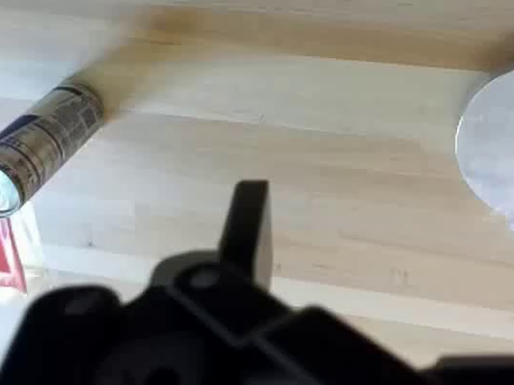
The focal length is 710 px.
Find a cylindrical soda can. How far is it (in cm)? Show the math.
Pixel: (17, 160)
Edges: (10, 123), (53, 174)
Apparent size = √((53 - 10)² + (174 - 123)²) = 67 px
Real size ≈ 5.1 cm
Distance from the camera = focal length · real size / apparent size = 710 · 5.1 / 67 = 54.0 cm
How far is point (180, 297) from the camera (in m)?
0.11
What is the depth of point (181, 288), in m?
0.11
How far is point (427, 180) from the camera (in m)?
0.59
